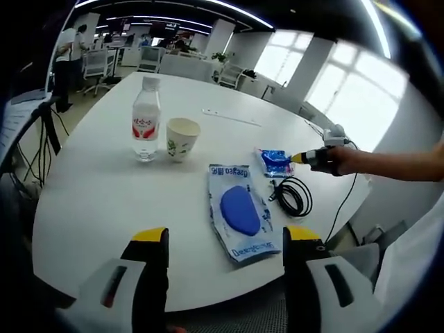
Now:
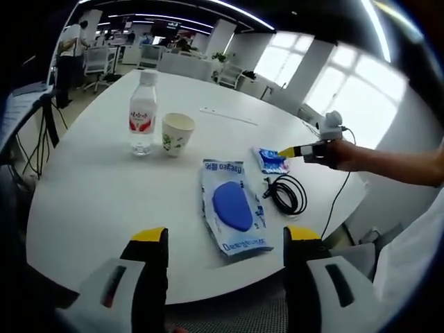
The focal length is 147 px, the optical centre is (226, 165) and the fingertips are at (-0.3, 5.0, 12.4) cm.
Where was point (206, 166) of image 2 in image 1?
[212, 171]
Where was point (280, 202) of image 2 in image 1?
[286, 205]
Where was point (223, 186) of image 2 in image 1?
[230, 191]
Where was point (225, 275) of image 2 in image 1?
[233, 279]
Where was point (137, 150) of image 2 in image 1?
[141, 156]
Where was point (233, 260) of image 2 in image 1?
[242, 264]
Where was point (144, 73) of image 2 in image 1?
[146, 78]
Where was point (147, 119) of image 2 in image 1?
[151, 126]
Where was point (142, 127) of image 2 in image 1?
[146, 134]
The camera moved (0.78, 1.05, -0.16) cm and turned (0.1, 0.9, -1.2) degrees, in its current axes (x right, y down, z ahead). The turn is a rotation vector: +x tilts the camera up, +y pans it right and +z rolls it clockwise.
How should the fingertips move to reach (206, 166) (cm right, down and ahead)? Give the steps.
Same point in image 1: (212, 171)
Lens distortion: small
Corrected for the turn = (212, 171) rotated by (-0.1, -0.9, 1.2) degrees = (210, 171)
Disparity in y = 171 - 166 = 5 px, too small to triangulate
Depth ≈ 31.7 cm
Right of the camera = (x - centre x) · depth / focal length = (206 - 226) · 31.7 / 147 = -4.3 cm
Down from the camera = (y - centre y) · depth / focal length = (166 - 165) · 31.7 / 147 = 0.2 cm
Offset = (right, down, depth) - fingertips = (-4.3, 0.2, 31.7) - (-0.3, 5.0, 12.4) = (-4.0, -4.8, 19.3) cm
Between the fingers? no
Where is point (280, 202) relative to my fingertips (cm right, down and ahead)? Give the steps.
Same point in image 1: (286, 205)
Lens distortion: small
Corrected for the turn = (286, 205) rotated by (-0.1, -0.9, 1.2) degrees = (283, 206)
Disparity in y = 206 - 202 = 4 px, too small to triangulate
Depth ≈ 33.2 cm
Right of the camera ≈ 13.2 cm
Down from the camera ≈ 9.0 cm
Offset = (right, down, depth) - fingertips = (13.2, 9.0, 33.2) - (-0.3, 5.0, 12.4) = (13.5, 4.0, 20.8) cm
Between the fingers? no
